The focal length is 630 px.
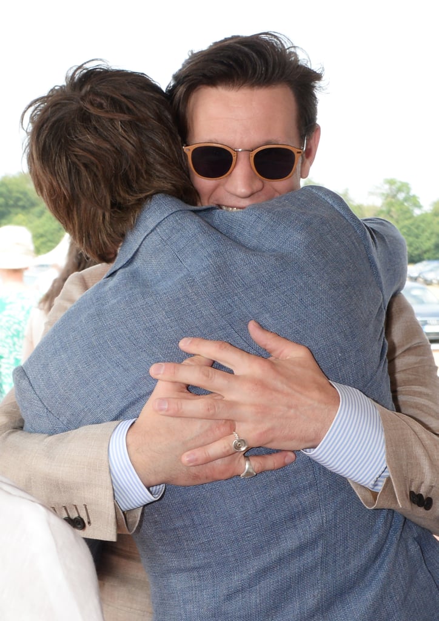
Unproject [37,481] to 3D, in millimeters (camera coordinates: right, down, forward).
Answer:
(-318, 300, 1095)

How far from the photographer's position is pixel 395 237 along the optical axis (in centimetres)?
128

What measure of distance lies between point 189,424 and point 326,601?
0.36 meters

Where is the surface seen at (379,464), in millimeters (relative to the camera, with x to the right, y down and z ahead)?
(274, 264, 1069)

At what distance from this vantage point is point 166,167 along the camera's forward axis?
3.87 ft

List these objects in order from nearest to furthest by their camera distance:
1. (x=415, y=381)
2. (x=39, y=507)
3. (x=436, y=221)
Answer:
(x=39, y=507) < (x=415, y=381) < (x=436, y=221)

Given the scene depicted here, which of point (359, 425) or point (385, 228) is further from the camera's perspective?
point (385, 228)

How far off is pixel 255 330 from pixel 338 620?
19.8 inches

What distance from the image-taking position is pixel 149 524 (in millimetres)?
1041

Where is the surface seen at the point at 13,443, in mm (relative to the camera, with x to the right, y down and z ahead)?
(-378, 244, 1147)

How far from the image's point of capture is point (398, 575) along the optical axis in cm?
105

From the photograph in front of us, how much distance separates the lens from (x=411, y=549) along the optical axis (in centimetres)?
112

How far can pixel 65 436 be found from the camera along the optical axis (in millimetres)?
1050

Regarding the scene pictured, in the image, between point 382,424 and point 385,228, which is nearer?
point 382,424

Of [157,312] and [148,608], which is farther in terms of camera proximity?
[148,608]

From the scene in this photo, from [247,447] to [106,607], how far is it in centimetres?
72

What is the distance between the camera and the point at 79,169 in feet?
3.77

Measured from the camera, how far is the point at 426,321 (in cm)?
511

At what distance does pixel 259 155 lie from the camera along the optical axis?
1.55 meters

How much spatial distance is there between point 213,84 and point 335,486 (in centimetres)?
107

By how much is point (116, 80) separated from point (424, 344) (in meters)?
0.92

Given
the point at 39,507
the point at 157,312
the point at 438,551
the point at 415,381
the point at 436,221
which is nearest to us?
the point at 39,507

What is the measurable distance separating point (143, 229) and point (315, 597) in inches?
26.1
